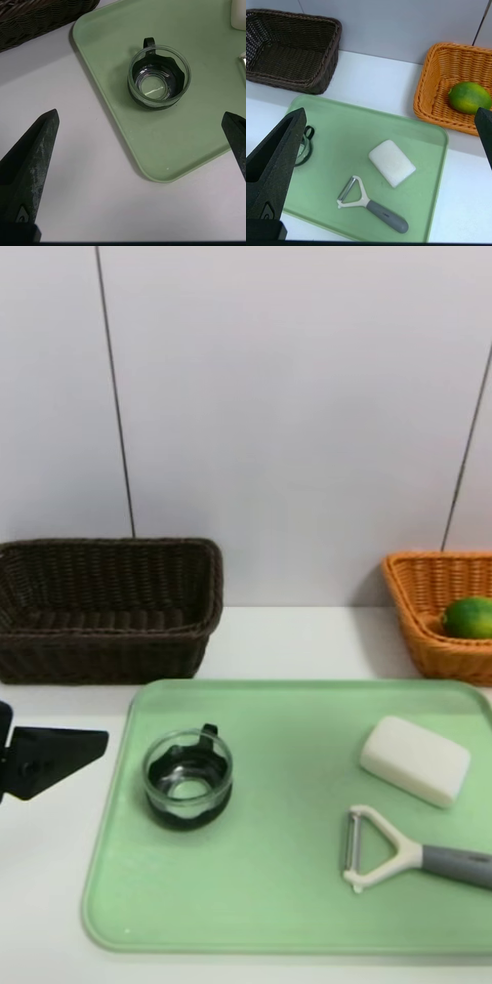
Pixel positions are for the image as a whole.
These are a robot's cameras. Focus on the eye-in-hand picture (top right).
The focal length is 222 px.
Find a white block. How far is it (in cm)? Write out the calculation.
Location: (392, 163)
Edges: (377, 146), (405, 179)
Size in the image = sqrt((405 - 377)^2 + (179 - 146)^2) = 43 px
Actual size: about 8.7 cm
Depth = focal length * actual size / size in the image = 222 * 8.7 / 43 = 44.9 cm
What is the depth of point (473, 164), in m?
0.449
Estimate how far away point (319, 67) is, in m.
0.473
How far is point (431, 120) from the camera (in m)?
0.407
